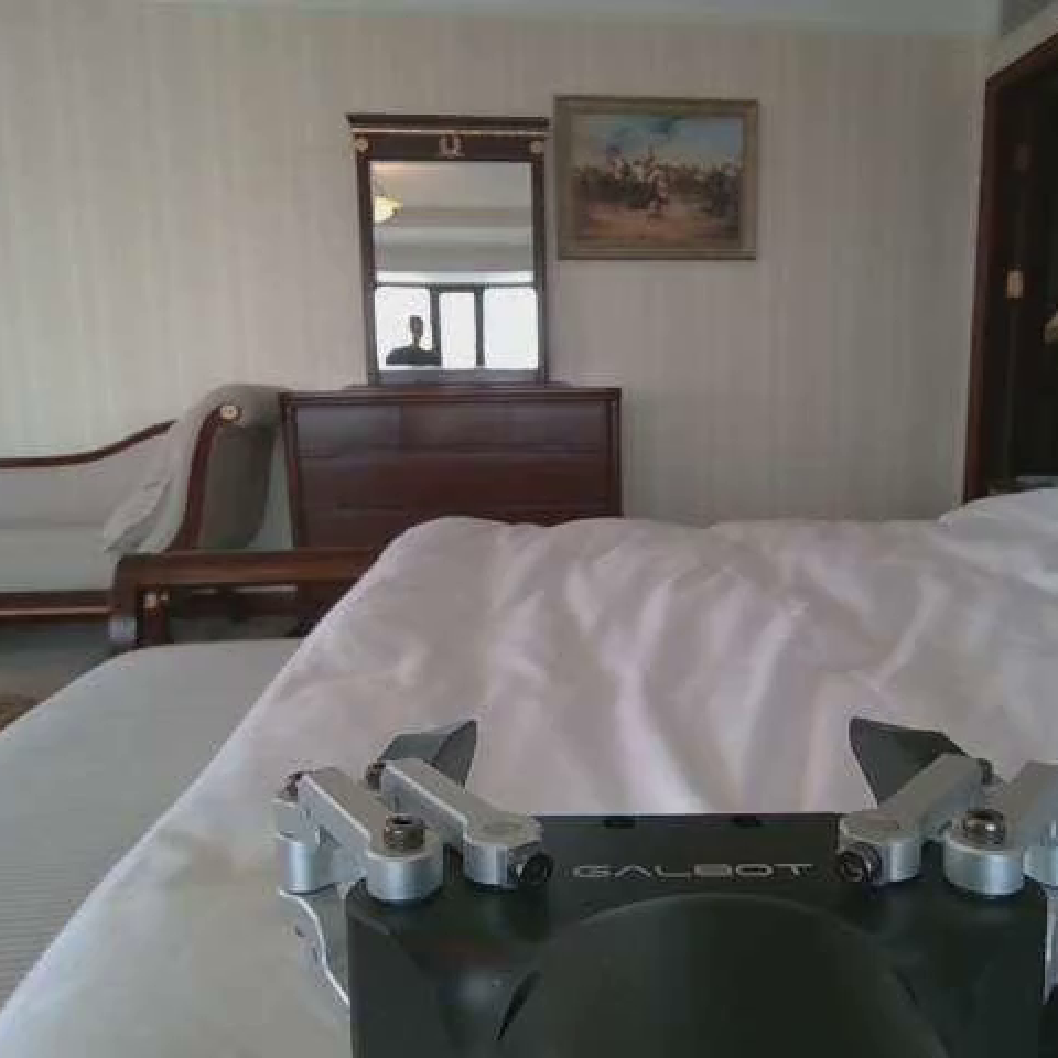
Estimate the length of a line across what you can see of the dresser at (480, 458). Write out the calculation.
Real size ≈ 113.0 cm
Edge pixels: (289, 472), (617, 448)
Apparent size = √((617 − 289)² + (472 − 448)²) = 329 px
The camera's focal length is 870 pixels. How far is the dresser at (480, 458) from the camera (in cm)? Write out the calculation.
Depth = focal length × real size ÷ apparent size = 870 × 113.0 ÷ 329 = 298.8 cm
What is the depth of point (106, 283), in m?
3.243
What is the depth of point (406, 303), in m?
3.356
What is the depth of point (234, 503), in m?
2.961
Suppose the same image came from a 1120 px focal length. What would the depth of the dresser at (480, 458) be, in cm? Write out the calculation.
Depth = focal length × real size ÷ apparent size = 1120 × 113.0 ÷ 329 = 384.7 cm
